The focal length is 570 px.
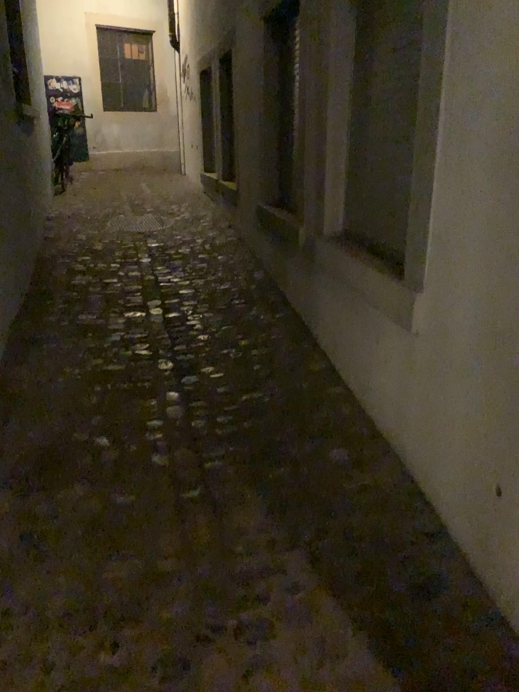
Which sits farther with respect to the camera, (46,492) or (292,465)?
(292,465)

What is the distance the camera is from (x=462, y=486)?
1.62 m

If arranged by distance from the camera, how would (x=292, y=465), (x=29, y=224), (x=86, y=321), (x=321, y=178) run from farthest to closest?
(x=29, y=224), (x=86, y=321), (x=321, y=178), (x=292, y=465)

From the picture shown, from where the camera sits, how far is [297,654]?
1407 mm

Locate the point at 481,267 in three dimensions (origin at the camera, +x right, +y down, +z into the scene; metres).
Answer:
(0.57, -0.18, 1.46)

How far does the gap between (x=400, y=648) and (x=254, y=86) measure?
3.64 metres

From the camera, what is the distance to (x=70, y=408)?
244 centimetres

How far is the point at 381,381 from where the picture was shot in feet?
7.27

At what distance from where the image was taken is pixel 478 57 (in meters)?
1.40

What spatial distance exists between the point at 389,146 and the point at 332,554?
4.88 ft

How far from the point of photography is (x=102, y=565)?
1.67m

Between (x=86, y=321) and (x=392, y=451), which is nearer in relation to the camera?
(x=392, y=451)

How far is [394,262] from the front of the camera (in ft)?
7.27

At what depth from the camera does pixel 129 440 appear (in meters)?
2.25

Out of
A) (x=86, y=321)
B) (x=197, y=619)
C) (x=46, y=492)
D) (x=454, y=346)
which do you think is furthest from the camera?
(x=86, y=321)

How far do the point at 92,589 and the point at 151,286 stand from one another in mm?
2580

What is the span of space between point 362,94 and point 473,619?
201cm

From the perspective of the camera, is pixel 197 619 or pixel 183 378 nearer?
pixel 197 619

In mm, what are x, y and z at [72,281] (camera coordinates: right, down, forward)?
(-1288, -398, 3979)

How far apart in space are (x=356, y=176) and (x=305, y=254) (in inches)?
28.0

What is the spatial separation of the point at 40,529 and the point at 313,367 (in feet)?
4.78

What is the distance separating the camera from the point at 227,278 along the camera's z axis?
4066 millimetres

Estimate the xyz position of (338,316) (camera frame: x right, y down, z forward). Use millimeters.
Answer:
(373, -104, 2688)
